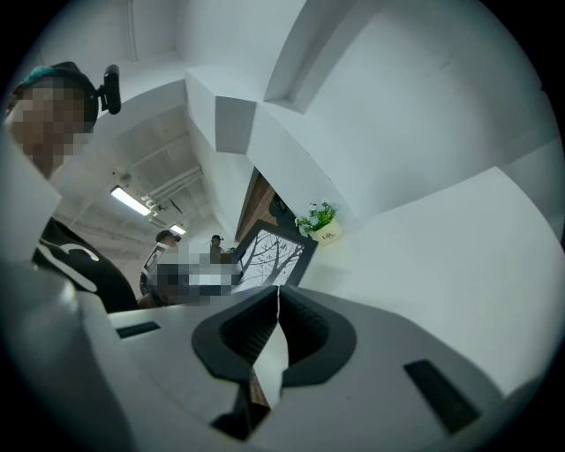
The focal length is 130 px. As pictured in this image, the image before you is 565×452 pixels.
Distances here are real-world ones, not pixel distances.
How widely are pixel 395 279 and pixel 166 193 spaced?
334.5 cm

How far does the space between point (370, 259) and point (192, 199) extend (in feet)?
14.454

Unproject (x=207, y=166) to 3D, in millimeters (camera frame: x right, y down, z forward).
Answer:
(-1248, -954, 1963)

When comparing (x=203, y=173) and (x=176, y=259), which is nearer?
(x=176, y=259)

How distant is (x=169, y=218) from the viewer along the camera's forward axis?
10.271 ft

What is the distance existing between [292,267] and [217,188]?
251.9cm

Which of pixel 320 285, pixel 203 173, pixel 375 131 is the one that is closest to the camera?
pixel 320 285

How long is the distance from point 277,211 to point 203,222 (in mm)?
4574

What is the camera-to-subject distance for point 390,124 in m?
0.344

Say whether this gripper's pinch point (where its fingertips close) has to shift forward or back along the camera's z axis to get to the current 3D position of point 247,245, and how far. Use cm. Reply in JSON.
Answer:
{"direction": "forward", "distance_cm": 10.3}

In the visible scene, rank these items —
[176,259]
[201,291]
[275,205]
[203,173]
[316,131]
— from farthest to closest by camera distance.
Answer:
[203,173] > [275,205] > [316,131] > [176,259] > [201,291]

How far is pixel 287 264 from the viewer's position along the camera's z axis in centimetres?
17.9

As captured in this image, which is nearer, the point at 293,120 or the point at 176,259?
the point at 176,259

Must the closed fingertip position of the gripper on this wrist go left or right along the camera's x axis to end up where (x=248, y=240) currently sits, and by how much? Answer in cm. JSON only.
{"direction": "left", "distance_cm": 5.0}

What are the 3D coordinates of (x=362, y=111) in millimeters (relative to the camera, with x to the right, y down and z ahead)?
(313, -441, 389)

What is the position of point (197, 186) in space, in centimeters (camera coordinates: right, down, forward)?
(-232.3, -100.4, 321.3)

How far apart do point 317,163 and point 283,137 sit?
0.200 m

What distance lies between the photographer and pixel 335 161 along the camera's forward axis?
1.876 ft

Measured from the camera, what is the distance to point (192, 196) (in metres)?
3.402

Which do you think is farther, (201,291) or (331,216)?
(331,216)

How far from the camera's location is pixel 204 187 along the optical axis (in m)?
3.336

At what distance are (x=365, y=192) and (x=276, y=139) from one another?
0.488 metres

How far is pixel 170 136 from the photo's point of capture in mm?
1565

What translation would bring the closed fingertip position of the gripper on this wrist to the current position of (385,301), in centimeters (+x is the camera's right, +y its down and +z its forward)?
(18.2, 8.0, 7.0)

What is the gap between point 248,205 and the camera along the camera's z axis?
194.8cm

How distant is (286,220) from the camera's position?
1059 millimetres

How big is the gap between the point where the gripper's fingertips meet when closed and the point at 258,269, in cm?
8.3
